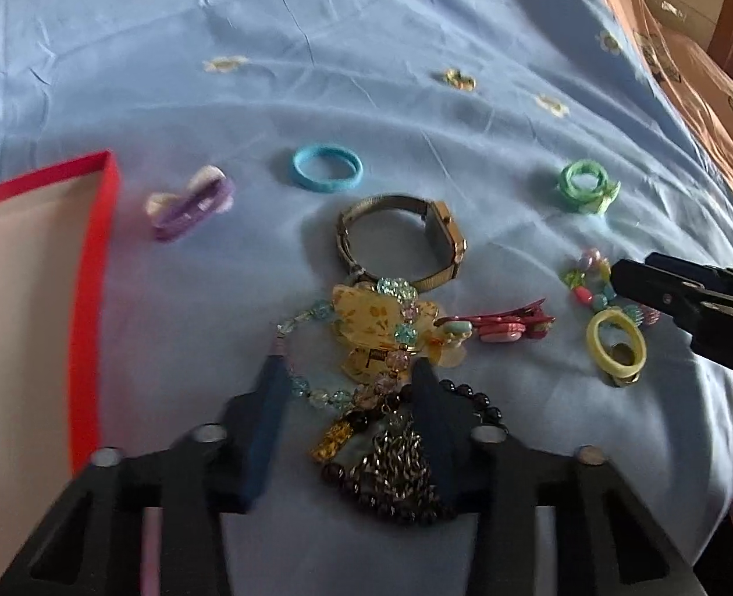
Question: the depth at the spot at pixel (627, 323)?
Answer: 15.0 cm

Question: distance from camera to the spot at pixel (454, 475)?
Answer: 6.9 cm

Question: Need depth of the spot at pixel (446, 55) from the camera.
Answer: 33.1 cm

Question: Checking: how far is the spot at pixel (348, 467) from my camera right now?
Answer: 11.7 cm

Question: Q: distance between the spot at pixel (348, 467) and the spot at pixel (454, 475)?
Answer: 5.8 cm

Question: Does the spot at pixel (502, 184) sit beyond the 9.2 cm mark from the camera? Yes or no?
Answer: yes

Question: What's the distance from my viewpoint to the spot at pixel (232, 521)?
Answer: 10.0 cm

